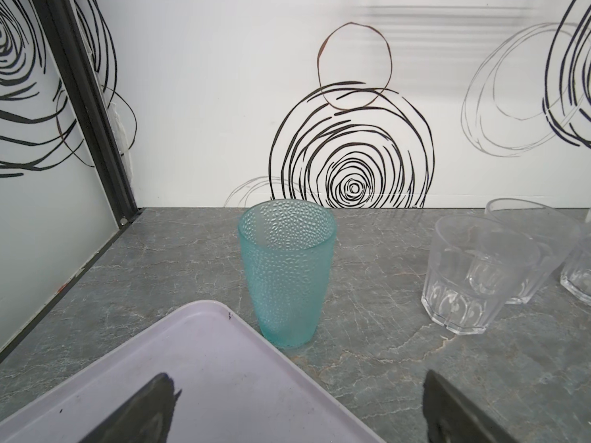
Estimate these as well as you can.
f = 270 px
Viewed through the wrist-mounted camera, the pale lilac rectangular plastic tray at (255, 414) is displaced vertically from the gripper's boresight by 12.3 centimeters down.
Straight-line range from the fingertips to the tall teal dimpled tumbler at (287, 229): 16.8 centimeters.
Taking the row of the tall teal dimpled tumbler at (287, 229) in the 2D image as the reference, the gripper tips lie below it.
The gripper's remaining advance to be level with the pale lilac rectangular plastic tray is 6.5 centimeters.
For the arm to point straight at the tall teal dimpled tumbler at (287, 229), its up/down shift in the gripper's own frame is 2.4 centimeters down.
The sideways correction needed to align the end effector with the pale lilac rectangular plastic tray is 3.3 centimeters to the left.
